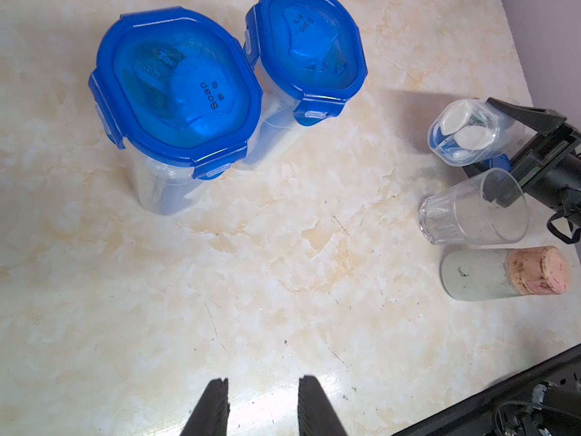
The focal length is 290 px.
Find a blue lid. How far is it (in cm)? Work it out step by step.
Position in the image: (173, 84)
Edges: (149, 156), (206, 17)
Size in the image = √((206 - 149)² + (156 - 17)²) = 150 px
Actual size ≈ 8.3 cm
Depth = focal length × actual size / size in the image = 290 × 8.3 / 150 = 16.0 cm
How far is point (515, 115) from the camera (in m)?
0.352
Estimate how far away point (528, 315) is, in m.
0.453
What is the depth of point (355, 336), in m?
0.334
